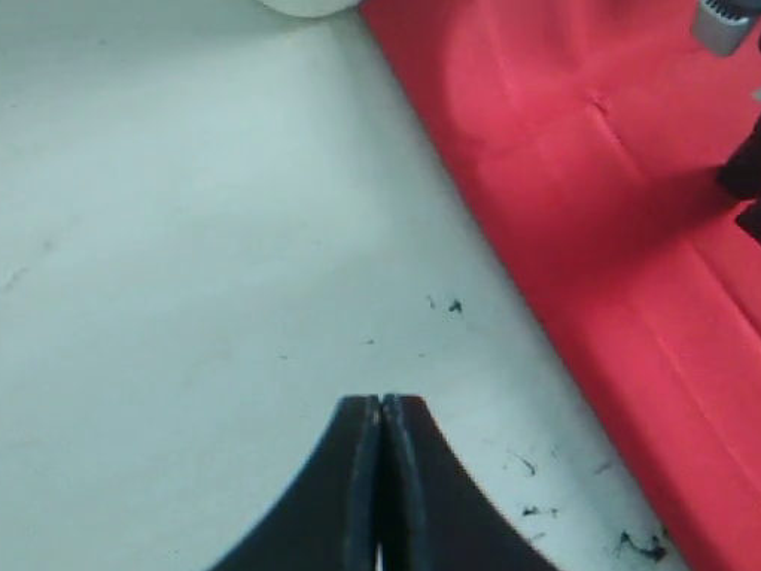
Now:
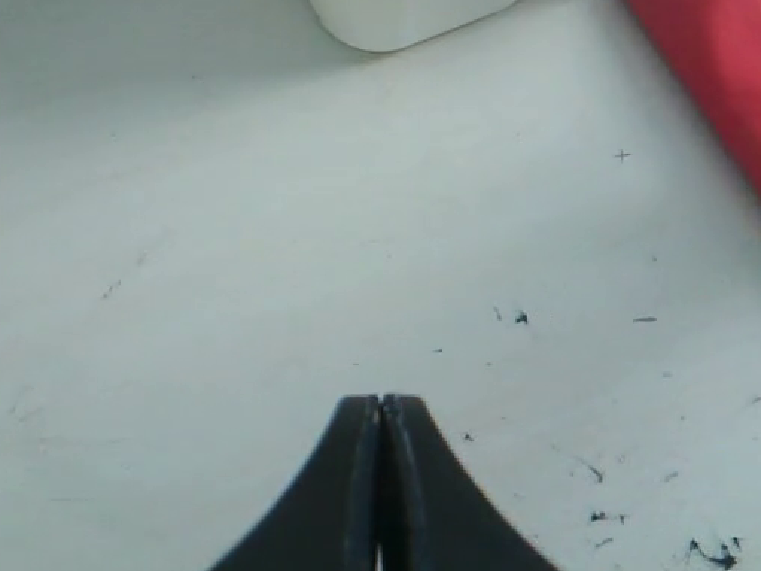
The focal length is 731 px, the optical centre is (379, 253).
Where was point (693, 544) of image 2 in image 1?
[624, 537]
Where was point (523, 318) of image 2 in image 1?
[457, 306]
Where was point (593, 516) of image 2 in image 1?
[525, 510]
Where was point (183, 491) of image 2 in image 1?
[97, 496]
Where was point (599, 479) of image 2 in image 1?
[532, 472]
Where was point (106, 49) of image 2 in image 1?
[9, 14]
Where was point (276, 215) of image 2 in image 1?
[198, 198]
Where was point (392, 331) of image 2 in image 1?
[322, 322]
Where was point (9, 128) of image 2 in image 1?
out of view
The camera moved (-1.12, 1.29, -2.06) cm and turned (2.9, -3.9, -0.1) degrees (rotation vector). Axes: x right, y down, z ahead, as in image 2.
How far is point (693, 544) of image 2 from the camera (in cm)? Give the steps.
In image 1: (624, 537)
Lens distortion: small
With the camera's turn undone = (624, 537) rotated by (-2.9, 3.9, 0.1) degrees = (686, 589)
Shift in y = 589 - 544 = 45 px
Pixels from centre = 589 - 253 = 336 px
Depth = (focal length · move down - pixels from centre · move ahead) / shift = (731 · 1.29 - 336 · (-2.06)) / 45 = (942.99 - (-692.16)) / 45 = 1635.15 / 45 = 36.3 cm
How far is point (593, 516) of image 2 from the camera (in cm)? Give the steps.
In image 1: (525, 510)
Lens distortion: small
With the camera's turn undone = (525, 510) rotated by (-2.9, 3.9, 0.1) degrees = (580, 557)
Shift in y = 557 - 516 = 41 px
Pixels from centre = 557 - 253 = 304 px
Depth = (focal length · move down - pixels from centre · move ahead) / shift = (731 · 1.29 - 304 · (-2.06)) / 41 = (942.99 - (-626.24)) / 41 = 1569.23 / 41 = 38.3 cm
